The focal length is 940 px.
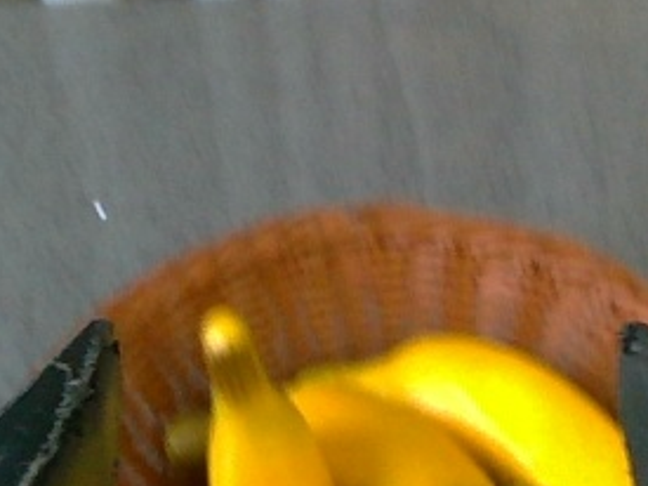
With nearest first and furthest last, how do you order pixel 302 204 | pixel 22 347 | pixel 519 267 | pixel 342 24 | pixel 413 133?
pixel 519 267 < pixel 22 347 < pixel 302 204 < pixel 413 133 < pixel 342 24

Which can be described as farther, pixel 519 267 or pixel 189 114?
pixel 189 114

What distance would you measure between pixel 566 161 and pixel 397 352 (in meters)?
0.182

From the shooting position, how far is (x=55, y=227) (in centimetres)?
43.5

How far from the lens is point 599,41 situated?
0.528 m

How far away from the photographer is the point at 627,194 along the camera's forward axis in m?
0.435

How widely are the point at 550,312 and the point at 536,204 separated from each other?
122mm

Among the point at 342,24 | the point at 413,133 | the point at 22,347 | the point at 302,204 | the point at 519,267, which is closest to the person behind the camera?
the point at 519,267

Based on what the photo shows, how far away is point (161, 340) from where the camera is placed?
317 millimetres

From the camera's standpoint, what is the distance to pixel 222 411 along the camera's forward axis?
262 mm

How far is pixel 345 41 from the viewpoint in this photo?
0.540m

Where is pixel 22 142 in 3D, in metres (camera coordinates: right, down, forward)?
(-0.158, -0.053, 0.483)

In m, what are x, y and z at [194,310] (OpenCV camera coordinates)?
(-0.044, 0.022, 0.321)

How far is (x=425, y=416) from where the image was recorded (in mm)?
290

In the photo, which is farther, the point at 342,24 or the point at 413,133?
the point at 342,24

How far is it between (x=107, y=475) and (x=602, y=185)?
0.379 meters

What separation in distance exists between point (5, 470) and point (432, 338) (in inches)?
9.76

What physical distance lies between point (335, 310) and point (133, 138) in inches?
7.55

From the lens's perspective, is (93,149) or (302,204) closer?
(302,204)

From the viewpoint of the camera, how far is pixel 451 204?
1.429 ft

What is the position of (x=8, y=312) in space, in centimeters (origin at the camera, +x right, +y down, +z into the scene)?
(-13.4, 2.9, 39.9)

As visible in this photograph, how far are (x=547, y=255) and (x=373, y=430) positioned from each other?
8.4cm

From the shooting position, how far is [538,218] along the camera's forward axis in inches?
16.81
